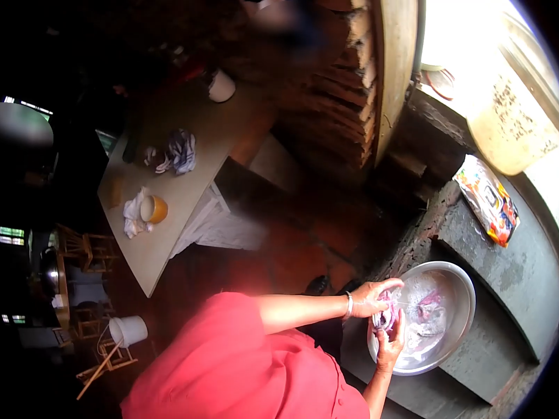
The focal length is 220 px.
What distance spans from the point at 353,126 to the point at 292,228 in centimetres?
76.9

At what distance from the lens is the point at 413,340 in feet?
1.537

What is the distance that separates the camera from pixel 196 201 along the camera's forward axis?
1.932ft

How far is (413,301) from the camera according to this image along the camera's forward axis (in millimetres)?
498

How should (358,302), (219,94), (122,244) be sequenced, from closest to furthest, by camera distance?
1. (358,302)
2. (219,94)
3. (122,244)

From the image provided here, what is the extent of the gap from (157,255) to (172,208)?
0.164 meters

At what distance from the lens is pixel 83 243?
4.349ft

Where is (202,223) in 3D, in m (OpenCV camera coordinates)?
(-0.270, 0.051, 0.722)

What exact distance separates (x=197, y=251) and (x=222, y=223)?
0.693 meters

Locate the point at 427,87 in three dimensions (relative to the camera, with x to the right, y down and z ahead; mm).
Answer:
(442, -345, 438)

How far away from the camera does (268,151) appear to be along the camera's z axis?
0.783 meters

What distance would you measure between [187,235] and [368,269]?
0.928 metres

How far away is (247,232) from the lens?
110.2cm

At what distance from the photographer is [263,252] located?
48.61 inches

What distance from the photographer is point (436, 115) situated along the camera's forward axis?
1.554ft

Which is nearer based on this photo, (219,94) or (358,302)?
(358,302)

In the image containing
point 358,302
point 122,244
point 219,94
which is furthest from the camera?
point 122,244

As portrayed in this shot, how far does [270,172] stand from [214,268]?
33.14 inches

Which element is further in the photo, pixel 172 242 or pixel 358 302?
pixel 172 242

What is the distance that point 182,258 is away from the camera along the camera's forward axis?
4.709 feet

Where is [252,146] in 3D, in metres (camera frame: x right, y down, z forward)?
(-0.086, -0.212, 0.696)

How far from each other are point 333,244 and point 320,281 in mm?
220

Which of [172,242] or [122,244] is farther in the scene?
[122,244]
